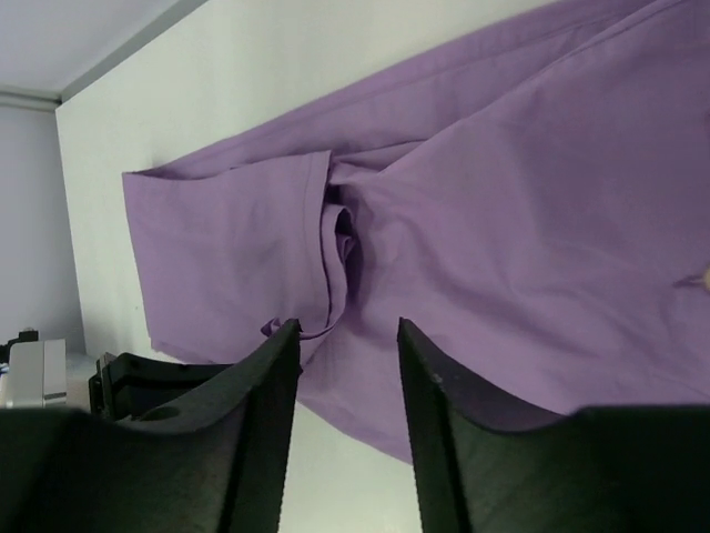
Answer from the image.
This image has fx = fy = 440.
Q: Estimate the camera's range to the spot at pixel (x=230, y=184). Give it in cm. Round it.
A: 41 cm
Q: I want to know how far the spot at (x=533, y=200) is from the camera. Give it in cm. Round it.
A: 24 cm
Q: Please report the distance between the lens and the spot at pixel (x=569, y=57). Give it in cm. Round it.
A: 22 cm
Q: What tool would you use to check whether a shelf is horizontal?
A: A spirit level
Q: Is the spot at pixel (x=447, y=371) in front of the spot at pixel (x=529, y=149), as seen from the camera?
A: yes
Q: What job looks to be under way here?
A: The robot seems to be handling or folding a purple cloth item on a pale surface.
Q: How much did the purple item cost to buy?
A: The photo can't tell us that.
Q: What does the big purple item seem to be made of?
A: Soft woven fabric
